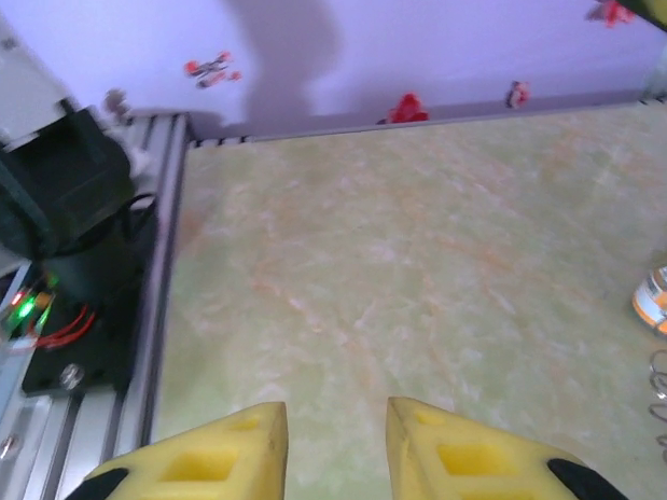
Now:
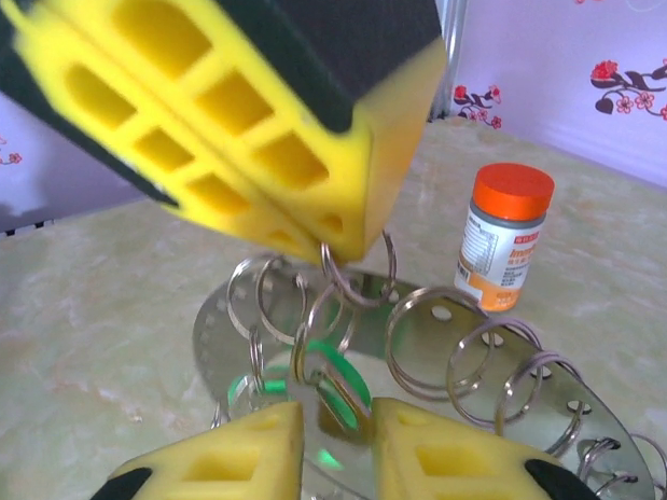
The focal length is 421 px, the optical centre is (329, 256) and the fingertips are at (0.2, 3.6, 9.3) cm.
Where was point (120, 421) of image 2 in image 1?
[304, 329]
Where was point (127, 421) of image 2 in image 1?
[310, 331]
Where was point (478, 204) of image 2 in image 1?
out of view
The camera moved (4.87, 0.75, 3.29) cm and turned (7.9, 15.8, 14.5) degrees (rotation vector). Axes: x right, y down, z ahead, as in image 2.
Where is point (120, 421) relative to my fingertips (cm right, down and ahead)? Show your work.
Match in image 1: (304, 329)
Lens distortion: small
Corrected for the turn = (304, 329) rotated by (-7.9, -15.8, -14.5) degrees = (210, 416)
Parallax in x = 210 - 120 = 90 px
Pixels from centre = 210 - 329 = -119 px
Depth = (focal length × move right - pixels from centre × move ahead) / parallax = (421 × 4.87 - (-119) × 3.29) / 90 = (2050.27 - (-391.51)) / 90 = 2441.78 / 90 = 27.1 cm
Right of the camera ≈ -13.6 cm
Down from the camera ≈ 10.8 cm
Offset = (right, down, depth) - fingertips = (-13.6, 10.8, 27.1) - (0.2, 3.6, 9.3) = (-13.8, 7.2, 17.8) cm
Between the fingers? no
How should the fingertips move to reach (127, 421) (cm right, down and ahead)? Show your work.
Match in image 1: (310, 331)
Lens distortion: small
Corrected for the turn = (310, 331) rotated by (-7.9, -15.8, -14.5) degrees = (217, 416)
Parallax in x = 217 - 127 = 90 px
Pixels from centre = 217 - 329 = -112 px
Depth = (focal length × move right - pixels from centre × move ahead) / parallax = (421 × 4.87 - (-112) × 3.29) / 90 = (2050.27 - (-368.48)) / 90 = 2418.75 / 90 = 26.9 cm
Right of the camera ≈ -13.0 cm
Down from the camera ≈ 10.7 cm
Offset = (right, down, depth) - fingertips = (-13.0, 10.7, 26.9) - (0.2, 3.6, 9.3) = (-13.2, 7.1, 17.6) cm
Between the fingers? no
